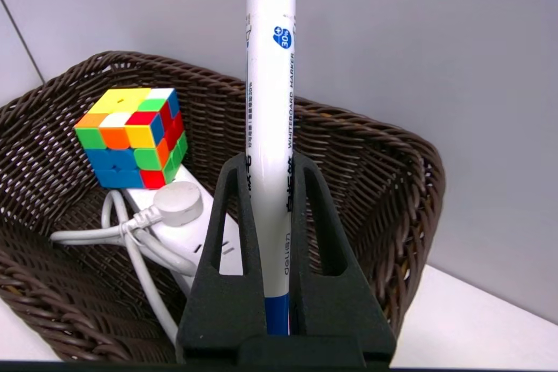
Pushing it toward the image centre, which direction does the puzzle cube @ x=131, y=129 go: left or right? right
On a centred gripper, which side is a bumper pad against the power strip least needed, left or right? right
With image rows numbered from the top starting at zero, is the row number of the power strip larger than that of the puzzle cube @ x=131, y=129? yes
If the power strip were dragged vertically to the bottom of the photo, would the bottom-right quarter contain it? no
